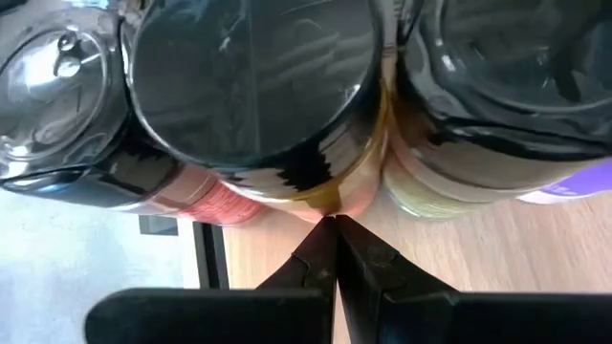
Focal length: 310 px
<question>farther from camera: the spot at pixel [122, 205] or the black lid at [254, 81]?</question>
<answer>spot at pixel [122, 205]</answer>
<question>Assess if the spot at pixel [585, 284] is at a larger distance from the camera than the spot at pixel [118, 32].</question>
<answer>yes</answer>
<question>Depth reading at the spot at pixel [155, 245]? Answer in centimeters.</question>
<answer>109.2</answer>
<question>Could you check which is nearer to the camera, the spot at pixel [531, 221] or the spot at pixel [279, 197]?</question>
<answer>spot at pixel [279, 197]</answer>
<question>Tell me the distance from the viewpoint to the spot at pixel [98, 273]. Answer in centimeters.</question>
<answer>111.0</answer>
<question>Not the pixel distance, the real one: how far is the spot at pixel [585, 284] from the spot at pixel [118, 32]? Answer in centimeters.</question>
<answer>18.0</answer>
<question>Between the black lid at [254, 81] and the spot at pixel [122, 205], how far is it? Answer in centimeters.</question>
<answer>5.6</answer>
